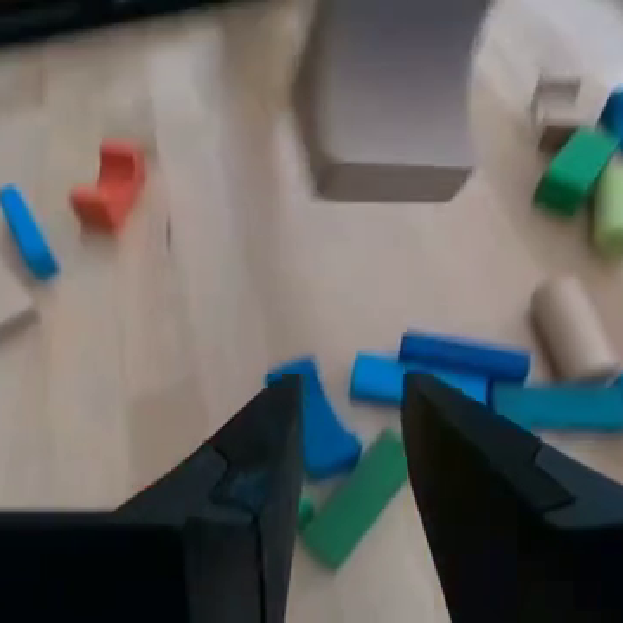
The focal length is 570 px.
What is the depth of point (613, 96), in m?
0.42
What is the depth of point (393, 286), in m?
0.38
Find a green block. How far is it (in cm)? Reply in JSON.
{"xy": [343, 520], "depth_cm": 28.5}
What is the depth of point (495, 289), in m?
0.37
